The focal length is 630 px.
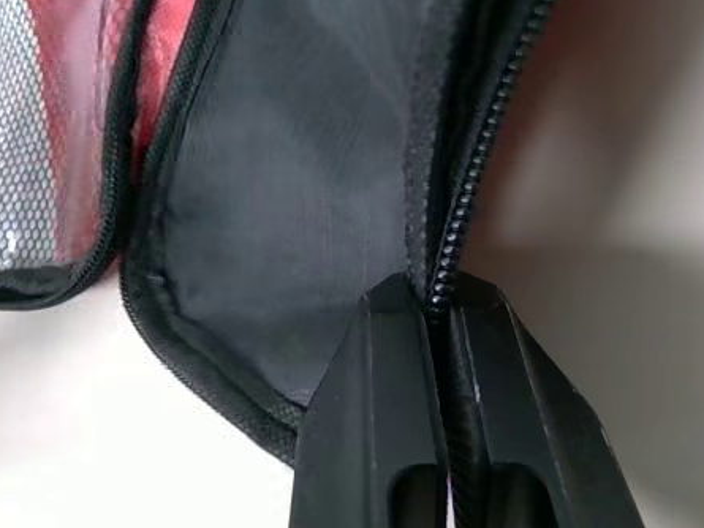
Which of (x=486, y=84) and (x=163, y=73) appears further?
(x=163, y=73)

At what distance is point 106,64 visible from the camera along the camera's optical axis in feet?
0.570

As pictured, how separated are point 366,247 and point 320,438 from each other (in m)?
0.050

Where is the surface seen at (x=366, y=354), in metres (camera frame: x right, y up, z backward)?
(0.002, -0.010, -0.071)

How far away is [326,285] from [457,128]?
0.052m

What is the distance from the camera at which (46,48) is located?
7.38 inches

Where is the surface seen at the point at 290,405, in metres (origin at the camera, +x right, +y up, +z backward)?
(-0.012, -0.028, -0.126)

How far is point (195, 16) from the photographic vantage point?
0.153m

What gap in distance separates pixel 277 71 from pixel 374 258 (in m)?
0.054

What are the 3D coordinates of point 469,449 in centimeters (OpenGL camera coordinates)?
(1.3, -2.0, -6.8)

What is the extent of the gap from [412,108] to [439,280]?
0.073ft

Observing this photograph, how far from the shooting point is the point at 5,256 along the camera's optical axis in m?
0.196

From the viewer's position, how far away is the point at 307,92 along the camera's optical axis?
129 millimetres

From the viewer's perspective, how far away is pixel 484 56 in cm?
7.3

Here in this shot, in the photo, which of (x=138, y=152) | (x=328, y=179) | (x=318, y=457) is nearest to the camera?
(x=318, y=457)

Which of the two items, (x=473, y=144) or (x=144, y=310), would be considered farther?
(x=144, y=310)

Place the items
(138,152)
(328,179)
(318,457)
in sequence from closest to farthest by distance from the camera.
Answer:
(318,457) → (328,179) → (138,152)

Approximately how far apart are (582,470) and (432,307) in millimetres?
26

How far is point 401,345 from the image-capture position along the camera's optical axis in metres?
0.072

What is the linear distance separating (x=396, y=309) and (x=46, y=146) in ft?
0.509

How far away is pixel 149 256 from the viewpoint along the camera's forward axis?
167mm

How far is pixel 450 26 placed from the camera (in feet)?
0.236
